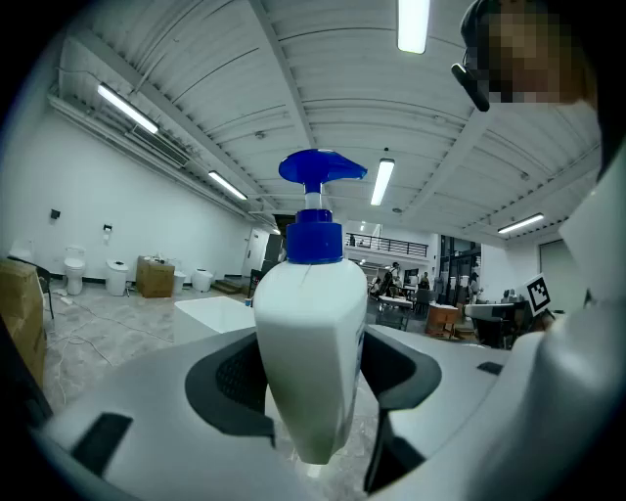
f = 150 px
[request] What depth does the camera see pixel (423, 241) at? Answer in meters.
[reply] Its depth is about 5.208 meters.
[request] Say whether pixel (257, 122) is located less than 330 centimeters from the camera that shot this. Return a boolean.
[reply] true
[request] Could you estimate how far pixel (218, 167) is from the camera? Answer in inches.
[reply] It's 106.7 inches away.
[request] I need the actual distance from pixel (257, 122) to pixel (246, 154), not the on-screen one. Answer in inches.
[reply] Somewhere around 32.2 inches.
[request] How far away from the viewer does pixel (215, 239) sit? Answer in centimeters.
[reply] 410.2 centimeters from the camera.
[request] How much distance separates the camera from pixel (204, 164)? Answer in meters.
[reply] The camera is 2.560 meters from pixel (204, 164).
